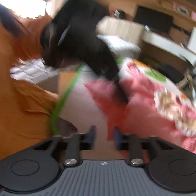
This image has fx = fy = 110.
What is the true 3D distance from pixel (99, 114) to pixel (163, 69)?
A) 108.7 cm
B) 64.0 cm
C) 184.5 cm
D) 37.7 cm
A)

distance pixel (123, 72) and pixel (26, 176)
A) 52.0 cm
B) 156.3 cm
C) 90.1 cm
A)

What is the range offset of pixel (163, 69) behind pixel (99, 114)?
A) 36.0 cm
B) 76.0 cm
B)

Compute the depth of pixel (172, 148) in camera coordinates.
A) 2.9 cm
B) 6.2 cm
B)

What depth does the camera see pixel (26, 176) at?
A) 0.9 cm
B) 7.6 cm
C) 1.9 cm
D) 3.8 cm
D)

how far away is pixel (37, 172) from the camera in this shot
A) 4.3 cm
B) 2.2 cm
A)

